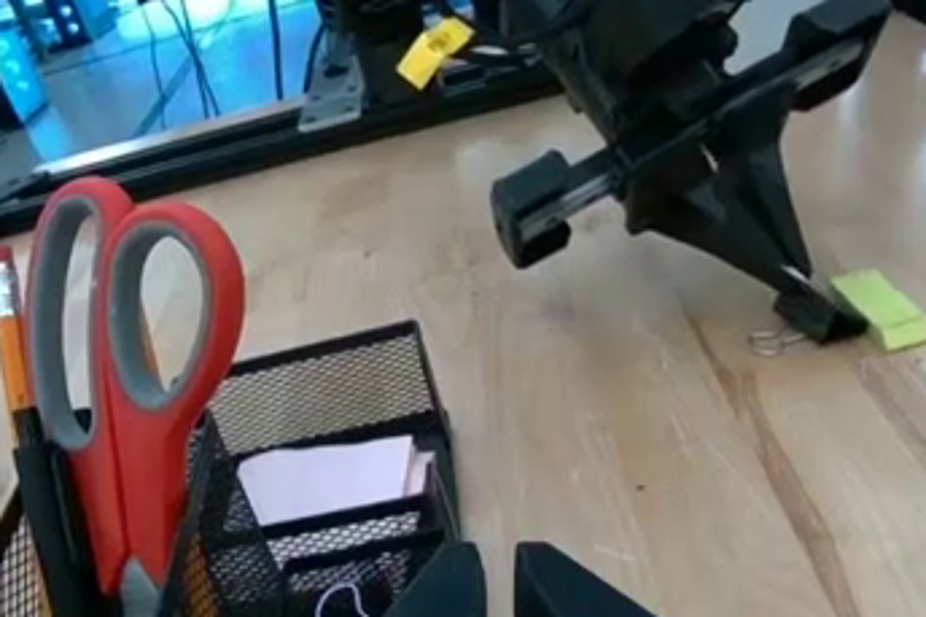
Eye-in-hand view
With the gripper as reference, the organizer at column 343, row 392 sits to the left.
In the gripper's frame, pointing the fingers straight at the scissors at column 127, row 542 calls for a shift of 3 inches left and 2 inches down.
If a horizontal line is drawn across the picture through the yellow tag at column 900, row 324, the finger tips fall below it.
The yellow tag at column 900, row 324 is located 12 inches from the end effector's fingertips.
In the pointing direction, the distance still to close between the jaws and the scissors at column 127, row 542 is 4 inches.
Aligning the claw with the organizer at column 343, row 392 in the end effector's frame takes 2 inches left and 3 inches down.
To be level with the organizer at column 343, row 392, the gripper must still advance 11 inches.
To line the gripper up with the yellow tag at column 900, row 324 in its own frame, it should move 7 inches right and 1 inch down.
